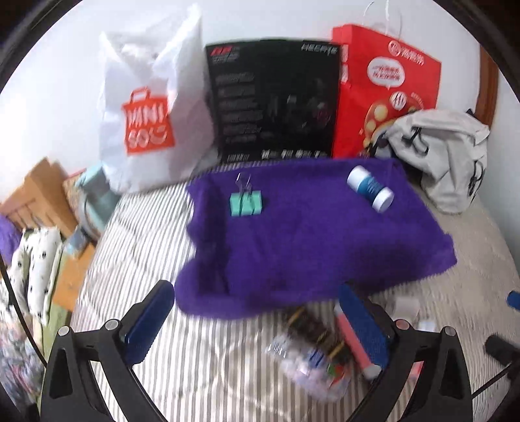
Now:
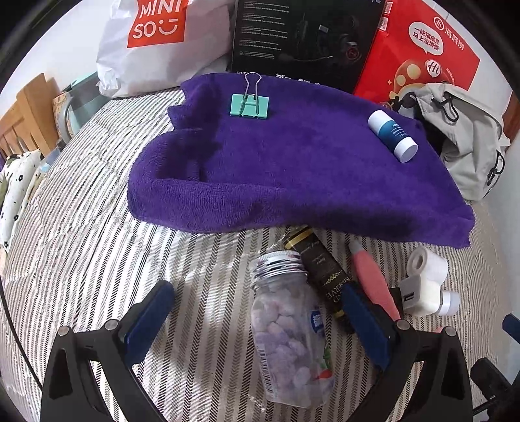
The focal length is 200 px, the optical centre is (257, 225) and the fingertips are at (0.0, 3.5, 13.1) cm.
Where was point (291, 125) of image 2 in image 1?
[282, 211]
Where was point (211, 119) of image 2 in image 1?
[218, 224]
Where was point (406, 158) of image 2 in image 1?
[383, 209]
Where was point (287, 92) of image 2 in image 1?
[274, 178]
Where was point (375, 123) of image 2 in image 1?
[354, 183]
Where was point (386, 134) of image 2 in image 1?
[364, 191]
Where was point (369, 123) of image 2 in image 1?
[348, 184]
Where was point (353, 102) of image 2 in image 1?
[331, 167]
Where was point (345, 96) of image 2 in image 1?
[324, 163]
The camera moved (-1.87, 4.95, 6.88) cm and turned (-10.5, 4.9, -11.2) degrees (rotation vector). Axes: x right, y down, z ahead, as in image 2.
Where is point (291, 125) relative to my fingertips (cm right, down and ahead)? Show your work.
In image 1: (282, 211)
Lens distortion: too large to triangulate
Estimated depth ≈ 20.0 cm
Right of the camera ≈ 3.8 cm
Down from the camera ≈ -11.1 cm
From the fingertips = (right, down, depth) − fingertips = (3.8, -11.1, 20.0) − (0.0, 3.5, 13.1) = (3.8, -14.6, 6.9) cm
Between the fingers? no
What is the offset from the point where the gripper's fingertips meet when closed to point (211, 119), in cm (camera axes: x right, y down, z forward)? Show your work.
In image 1: (218, 224)
Lens distortion: too large to triangulate
Estimated depth ≈ 17.8 cm
Right of the camera ≈ -4.7 cm
Down from the camera ≈ -10.7 cm
From the fingertips = (right, down, depth) − fingertips = (-4.7, -10.7, 17.8) − (0.0, 3.5, 13.1) = (-4.7, -14.2, 4.7) cm
Between the fingers? no
